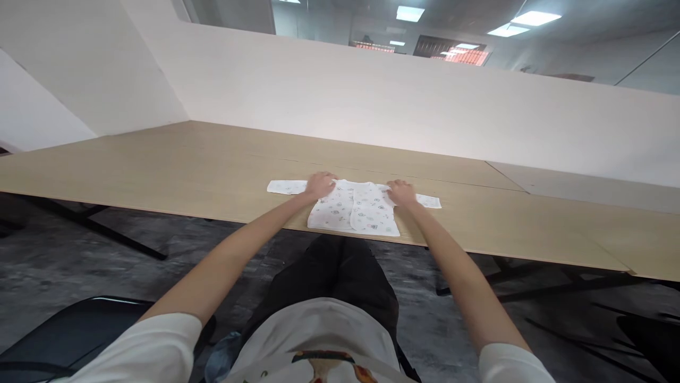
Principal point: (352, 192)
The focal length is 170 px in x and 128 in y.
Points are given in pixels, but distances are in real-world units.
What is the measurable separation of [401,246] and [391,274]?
25.6 cm

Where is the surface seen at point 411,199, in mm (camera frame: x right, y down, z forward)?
(157, 26, 441)

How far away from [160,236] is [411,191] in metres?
1.50

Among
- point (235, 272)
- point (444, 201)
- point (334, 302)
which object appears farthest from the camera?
point (444, 201)

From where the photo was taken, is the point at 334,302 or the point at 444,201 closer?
the point at 334,302

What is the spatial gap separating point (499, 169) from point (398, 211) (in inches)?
36.11

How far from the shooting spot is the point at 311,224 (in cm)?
41.9

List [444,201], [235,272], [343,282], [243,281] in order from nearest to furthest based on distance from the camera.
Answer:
[235,272]
[343,282]
[444,201]
[243,281]

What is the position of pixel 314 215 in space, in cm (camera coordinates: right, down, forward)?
(-10.4, 8.2, 44.8)

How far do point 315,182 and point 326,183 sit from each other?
30mm

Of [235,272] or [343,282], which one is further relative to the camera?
[343,282]

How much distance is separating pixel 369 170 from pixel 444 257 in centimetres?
50.1

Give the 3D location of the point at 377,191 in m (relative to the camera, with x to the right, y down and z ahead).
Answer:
(0.087, -0.004, 0.583)

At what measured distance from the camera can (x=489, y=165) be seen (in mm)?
1017

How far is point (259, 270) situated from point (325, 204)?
805 mm

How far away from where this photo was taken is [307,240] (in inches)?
42.97

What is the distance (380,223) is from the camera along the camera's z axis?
0.45 meters

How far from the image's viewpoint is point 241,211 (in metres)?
0.45

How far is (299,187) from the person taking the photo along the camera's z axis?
1.783 feet

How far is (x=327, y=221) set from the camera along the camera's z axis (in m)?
0.43

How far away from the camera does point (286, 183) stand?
550 millimetres

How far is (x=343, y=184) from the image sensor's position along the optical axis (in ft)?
1.93

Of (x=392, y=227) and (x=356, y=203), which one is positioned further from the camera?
(x=356, y=203)
